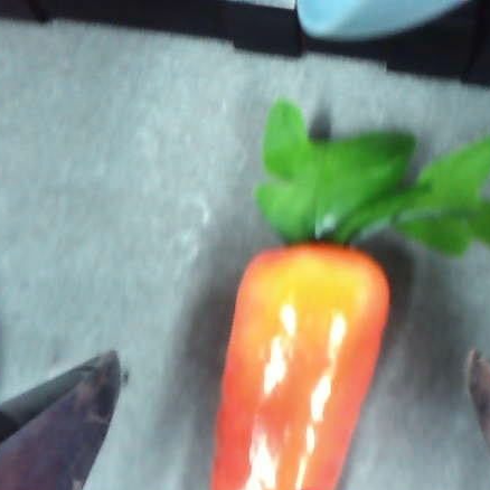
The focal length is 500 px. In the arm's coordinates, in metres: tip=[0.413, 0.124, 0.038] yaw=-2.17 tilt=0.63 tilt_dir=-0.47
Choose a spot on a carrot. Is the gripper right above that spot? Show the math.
Carrot: at (300, 382)
Spot straight below the gripper: (297, 364)
Offset right in the picture: about 0.002 m
Offset up in the picture: about -0.005 m
Picture right, in the arm's axes = (cos(yaw), sin(yaw)) = (cos(-2.17), sin(-2.17)) = (-0.564, -0.826)
Picture up, in the arm's axes = (-sin(yaw), cos(yaw)) = (0.826, -0.564)
Move = offset right * picture right + offset up * picture up = 0.002 * (-0.564, -0.826) + (-0.005) * (0.826, -0.564) = (-0.005, 0.001) m
Target = tip + move = (0.413, 0.124) + (-0.005, 0.001) = (0.408, 0.125) m
Length of the move = sqrt((-0.005)^2 + 0.001^2) = 0.005 m
Lined up (within 0.02 m)? 0.005 < 0.02, so yes
